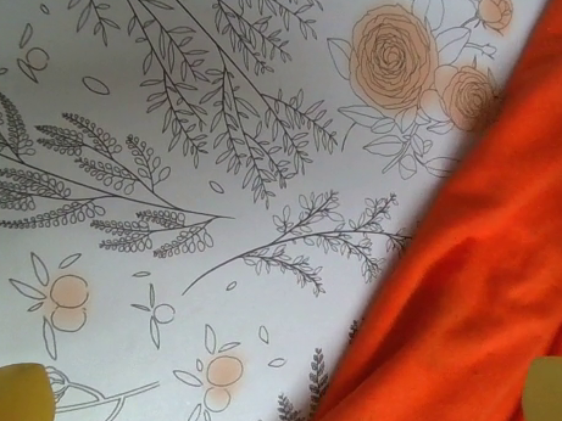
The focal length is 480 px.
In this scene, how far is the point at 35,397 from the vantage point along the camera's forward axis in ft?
0.293

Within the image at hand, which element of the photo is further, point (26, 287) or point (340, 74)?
point (340, 74)

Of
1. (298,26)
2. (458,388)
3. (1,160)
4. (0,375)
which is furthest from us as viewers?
(458,388)

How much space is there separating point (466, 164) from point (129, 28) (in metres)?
0.133

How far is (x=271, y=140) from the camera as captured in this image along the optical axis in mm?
162

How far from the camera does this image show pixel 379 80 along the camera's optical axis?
0.582ft

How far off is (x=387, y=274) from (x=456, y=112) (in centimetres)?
7.2

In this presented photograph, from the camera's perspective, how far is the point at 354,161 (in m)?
0.176

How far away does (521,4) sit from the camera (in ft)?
0.666

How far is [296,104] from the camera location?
0.540ft

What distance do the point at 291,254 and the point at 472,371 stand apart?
89 mm

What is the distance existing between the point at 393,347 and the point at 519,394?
0.258 ft

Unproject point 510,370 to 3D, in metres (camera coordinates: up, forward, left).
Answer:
(-0.068, 0.199, -0.097)

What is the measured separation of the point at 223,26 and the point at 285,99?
0.102 ft

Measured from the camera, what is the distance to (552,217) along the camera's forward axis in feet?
0.655

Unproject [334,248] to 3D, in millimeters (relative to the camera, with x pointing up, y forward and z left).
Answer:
(-14, 176, -20)

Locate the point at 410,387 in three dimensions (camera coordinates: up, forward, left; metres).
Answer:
(-0.065, 0.174, -0.047)

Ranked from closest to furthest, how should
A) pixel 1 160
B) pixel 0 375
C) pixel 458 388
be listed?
pixel 0 375 < pixel 1 160 < pixel 458 388

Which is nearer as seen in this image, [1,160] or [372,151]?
[1,160]

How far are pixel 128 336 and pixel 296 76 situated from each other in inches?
4.03

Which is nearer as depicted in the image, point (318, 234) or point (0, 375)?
point (0, 375)

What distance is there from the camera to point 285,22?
0.527 ft

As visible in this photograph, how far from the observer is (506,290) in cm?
19.3
